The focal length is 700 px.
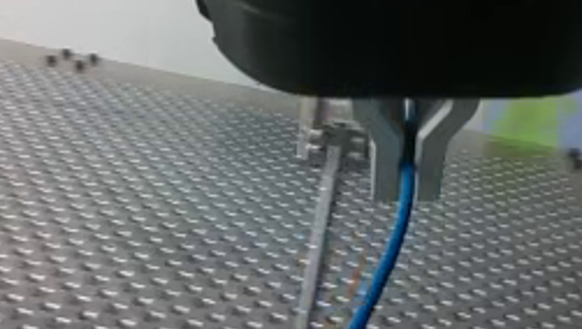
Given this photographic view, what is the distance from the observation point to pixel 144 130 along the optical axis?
1.955ft

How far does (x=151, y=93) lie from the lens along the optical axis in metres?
0.680

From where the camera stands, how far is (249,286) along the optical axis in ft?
1.329

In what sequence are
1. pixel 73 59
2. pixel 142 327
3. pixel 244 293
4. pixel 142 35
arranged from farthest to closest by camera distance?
pixel 142 35 → pixel 73 59 → pixel 244 293 → pixel 142 327

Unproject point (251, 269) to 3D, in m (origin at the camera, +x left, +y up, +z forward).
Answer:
(0.023, -0.062, 0.420)

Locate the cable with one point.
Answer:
[369,288]

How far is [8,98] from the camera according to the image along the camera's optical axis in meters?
0.627

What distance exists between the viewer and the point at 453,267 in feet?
1.470

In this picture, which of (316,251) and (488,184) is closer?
(316,251)

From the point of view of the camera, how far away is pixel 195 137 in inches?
23.55

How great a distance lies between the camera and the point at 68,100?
2.091 ft

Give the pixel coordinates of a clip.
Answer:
(318, 218)

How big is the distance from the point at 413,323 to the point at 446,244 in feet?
0.329

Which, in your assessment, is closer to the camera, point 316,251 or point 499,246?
point 316,251

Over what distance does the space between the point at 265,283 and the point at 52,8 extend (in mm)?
980

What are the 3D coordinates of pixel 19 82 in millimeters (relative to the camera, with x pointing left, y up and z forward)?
(246, 75, 668)

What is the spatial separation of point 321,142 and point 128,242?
0.579 ft

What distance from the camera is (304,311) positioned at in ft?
1.123

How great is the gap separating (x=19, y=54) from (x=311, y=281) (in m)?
0.519
